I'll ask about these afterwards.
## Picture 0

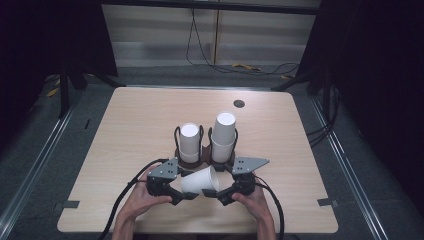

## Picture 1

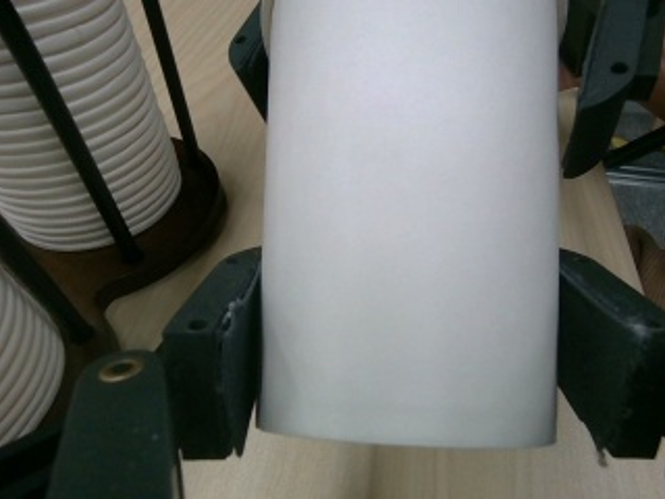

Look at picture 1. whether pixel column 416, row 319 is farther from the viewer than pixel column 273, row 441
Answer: No.
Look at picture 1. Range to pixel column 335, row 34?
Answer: About 7.1 centimetres.
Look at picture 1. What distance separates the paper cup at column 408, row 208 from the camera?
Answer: About 6.8 centimetres.
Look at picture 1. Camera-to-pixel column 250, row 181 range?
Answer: About 24.6 centimetres.
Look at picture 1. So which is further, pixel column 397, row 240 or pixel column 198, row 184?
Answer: Pixel column 198, row 184.
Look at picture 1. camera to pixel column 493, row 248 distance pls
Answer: About 6.8 centimetres.
